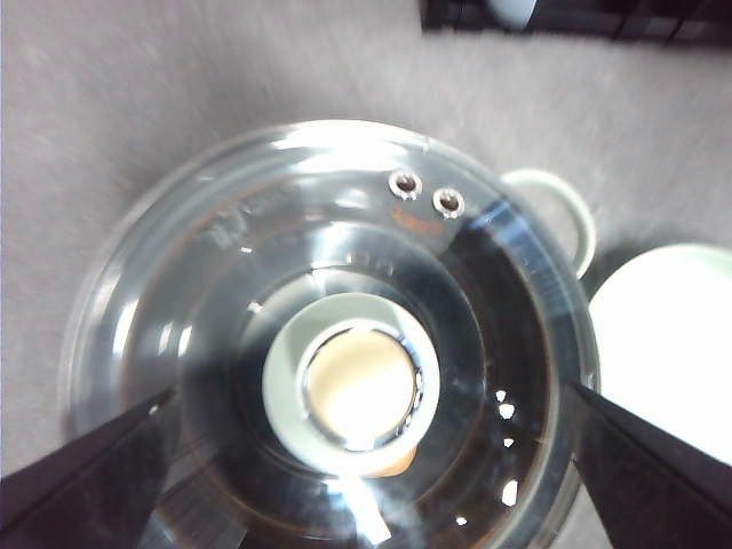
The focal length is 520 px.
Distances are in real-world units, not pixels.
The distance separating point 21,422 and point 691,339 is roughly 494 mm.
The z-distance from the camera to point 111,271 is 230 mm.
Looking through the camera, point 629,87 is about 447 mm away.
Point 21,422 appears at a camera distance of 346 mm.
The distance between the lens and point 245,54 is 405 mm.
The vector from point 707,524 to point 111,271 has a length of 230 mm.
Measured in 3D, the distance from point 262,442 to point 245,54 is 288 mm.
Seen from the camera, point 691,339 lies at a depth of 417 mm.
